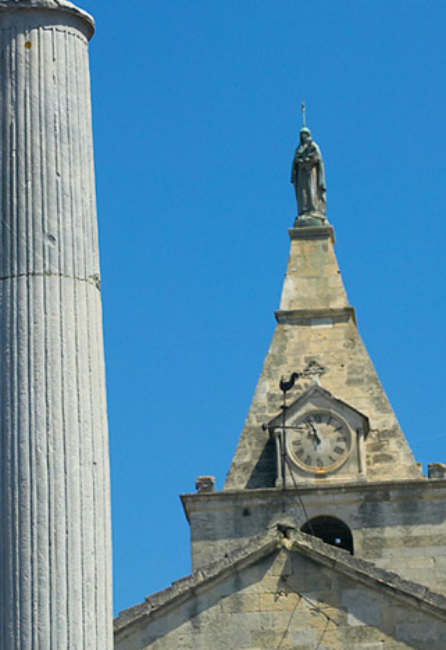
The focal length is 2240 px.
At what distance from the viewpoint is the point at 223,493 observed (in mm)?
46482

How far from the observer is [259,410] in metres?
48.5

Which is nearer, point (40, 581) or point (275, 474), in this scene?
point (40, 581)

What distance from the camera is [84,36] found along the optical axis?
2186 cm

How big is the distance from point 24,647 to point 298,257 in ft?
103

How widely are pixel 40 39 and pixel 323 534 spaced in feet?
84.3

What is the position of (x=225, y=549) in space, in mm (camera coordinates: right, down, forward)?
(57, 4617, 46143)

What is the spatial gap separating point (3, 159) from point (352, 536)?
2544 centimetres

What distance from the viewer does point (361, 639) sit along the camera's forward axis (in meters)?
32.5

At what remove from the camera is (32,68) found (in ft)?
70.6

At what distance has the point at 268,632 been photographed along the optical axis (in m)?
33.2

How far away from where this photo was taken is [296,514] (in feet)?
151

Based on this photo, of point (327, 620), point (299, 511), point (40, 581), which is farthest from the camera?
point (299, 511)

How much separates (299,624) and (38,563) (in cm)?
1340

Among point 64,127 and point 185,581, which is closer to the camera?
point 64,127

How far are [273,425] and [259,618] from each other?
14.1 m

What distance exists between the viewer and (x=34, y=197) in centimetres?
2123

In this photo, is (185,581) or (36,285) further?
(185,581)

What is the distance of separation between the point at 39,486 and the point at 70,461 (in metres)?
0.36

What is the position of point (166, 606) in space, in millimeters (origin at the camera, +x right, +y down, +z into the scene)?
(-853, 4213, 33577)

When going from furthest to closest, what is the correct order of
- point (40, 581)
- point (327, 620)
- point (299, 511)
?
point (299, 511) > point (327, 620) > point (40, 581)

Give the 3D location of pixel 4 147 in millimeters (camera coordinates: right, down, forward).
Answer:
(-2091, -1698, 21474)

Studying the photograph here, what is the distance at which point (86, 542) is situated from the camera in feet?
66.7
